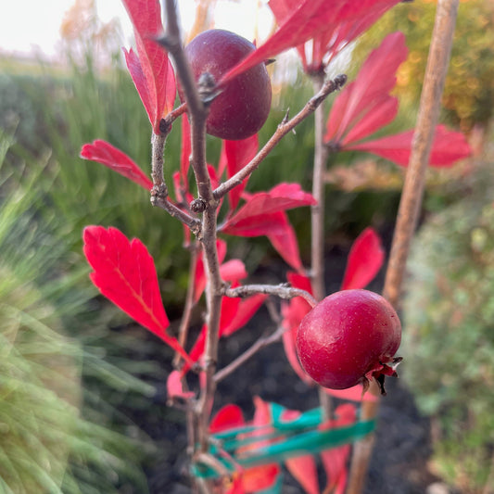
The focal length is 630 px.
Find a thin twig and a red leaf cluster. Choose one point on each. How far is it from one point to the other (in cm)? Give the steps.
Thin twig: at (280, 134), depth ≈ 11.2 cm
Red leaf cluster: at (382, 110), depth ≈ 17.8 cm
Gap in the image plane ≈ 3.8 cm
Depth gap = 17.8 - 11.2 = 6.6 cm
Total distance = sqrt(gap in the image plane^2 + depth gap^2) = sqrt(3.8^2 + 6.6^2) = 7.6 cm
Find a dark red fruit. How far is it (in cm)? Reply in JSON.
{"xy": [236, 93], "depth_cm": 10.9}
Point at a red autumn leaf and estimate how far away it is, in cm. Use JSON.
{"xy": [128, 279], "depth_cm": 13.3}
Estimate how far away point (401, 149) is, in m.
0.185
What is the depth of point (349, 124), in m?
0.188
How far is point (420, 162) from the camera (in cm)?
17.6
